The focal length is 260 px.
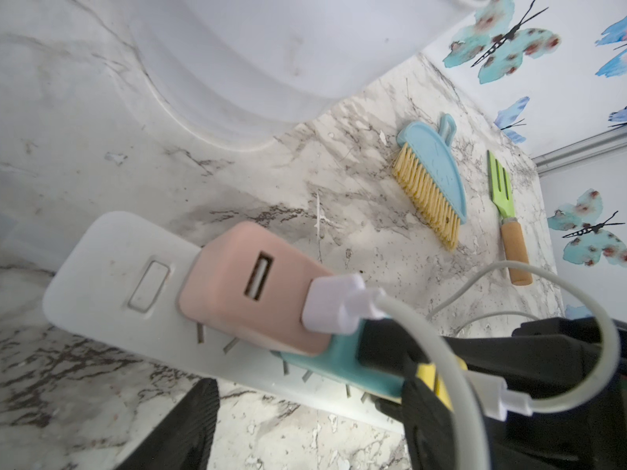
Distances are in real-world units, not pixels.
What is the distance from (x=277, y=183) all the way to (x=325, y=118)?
0.074 meters

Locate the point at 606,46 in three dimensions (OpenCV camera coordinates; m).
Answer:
(0.396, -0.240, 0.373)

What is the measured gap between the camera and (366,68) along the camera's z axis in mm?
92

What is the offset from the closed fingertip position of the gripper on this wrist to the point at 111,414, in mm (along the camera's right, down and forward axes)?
(-77, 14, 5)

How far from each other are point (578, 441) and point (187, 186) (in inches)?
7.55

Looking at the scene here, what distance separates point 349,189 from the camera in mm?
208

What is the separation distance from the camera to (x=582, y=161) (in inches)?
22.79

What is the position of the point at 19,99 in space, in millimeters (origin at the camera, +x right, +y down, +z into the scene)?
(-117, -50, 102)

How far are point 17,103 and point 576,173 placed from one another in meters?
0.839

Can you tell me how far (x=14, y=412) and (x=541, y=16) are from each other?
54.5 cm

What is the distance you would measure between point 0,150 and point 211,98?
0.080 metres

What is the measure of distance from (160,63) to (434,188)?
24.8 centimetres

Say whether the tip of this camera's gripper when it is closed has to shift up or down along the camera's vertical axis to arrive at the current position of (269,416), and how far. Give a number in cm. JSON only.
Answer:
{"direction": "down", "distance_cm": 3.8}

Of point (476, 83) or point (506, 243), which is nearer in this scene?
point (506, 243)

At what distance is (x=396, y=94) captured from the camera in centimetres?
28.1

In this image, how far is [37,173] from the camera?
101mm

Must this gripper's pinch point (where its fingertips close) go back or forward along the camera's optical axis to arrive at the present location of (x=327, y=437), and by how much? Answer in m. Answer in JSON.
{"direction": "forward", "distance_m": 0.061}

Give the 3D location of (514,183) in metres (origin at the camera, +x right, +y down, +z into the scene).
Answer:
(0.351, -0.083, 0.474)

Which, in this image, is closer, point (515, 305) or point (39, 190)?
point (39, 190)

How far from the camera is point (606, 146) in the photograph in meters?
0.541

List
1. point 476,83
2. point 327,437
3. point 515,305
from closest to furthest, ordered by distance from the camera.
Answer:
point 327,437 → point 515,305 → point 476,83

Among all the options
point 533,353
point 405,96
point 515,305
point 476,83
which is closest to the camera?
point 533,353

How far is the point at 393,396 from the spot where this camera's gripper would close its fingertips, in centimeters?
3.6

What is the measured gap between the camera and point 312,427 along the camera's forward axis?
151 millimetres

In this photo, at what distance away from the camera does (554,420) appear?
108 mm

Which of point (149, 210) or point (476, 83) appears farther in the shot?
point (476, 83)

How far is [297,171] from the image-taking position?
18.0 centimetres
